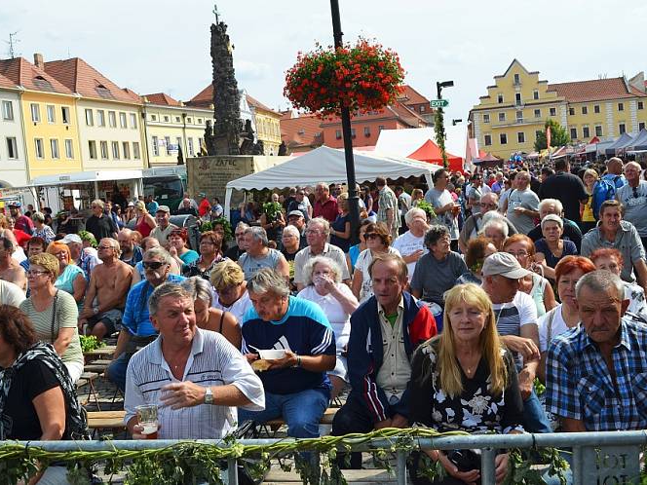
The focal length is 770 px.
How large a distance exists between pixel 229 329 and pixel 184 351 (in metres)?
1.68

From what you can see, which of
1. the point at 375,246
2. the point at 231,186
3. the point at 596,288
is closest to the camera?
the point at 596,288

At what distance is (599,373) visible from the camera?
3.80 meters

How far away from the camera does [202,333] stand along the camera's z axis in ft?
14.2

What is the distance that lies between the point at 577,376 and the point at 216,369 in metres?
1.90

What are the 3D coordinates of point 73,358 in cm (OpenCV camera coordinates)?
(-212, 99, 647)

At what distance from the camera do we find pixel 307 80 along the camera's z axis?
11669mm

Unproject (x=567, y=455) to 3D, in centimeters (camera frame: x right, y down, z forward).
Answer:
(113, 98, 359)

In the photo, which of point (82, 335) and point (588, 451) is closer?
point (588, 451)

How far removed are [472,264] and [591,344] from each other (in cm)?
318

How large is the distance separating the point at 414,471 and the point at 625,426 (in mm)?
1048

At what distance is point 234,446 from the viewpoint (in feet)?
9.61

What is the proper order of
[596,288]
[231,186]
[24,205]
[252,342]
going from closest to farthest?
[596,288]
[252,342]
[231,186]
[24,205]

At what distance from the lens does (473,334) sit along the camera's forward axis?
13.0 feet

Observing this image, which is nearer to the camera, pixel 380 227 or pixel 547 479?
pixel 547 479

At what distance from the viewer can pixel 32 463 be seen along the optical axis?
304 cm

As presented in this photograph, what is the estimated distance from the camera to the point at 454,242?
13.1 metres

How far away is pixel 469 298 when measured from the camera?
13.1 ft

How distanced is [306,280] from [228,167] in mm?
21900

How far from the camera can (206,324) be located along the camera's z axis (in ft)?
19.5

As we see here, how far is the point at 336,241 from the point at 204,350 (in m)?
8.20

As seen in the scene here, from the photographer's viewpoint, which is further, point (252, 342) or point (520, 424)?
point (252, 342)

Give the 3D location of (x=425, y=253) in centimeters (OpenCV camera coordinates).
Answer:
(109, 12, 825)
